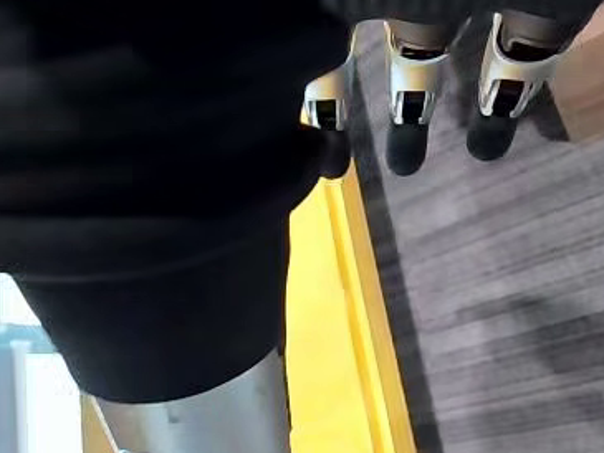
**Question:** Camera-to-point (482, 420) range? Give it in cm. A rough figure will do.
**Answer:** 58

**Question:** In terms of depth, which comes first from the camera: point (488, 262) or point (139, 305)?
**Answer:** point (139, 305)

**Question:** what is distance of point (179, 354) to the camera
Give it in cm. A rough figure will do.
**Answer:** 6

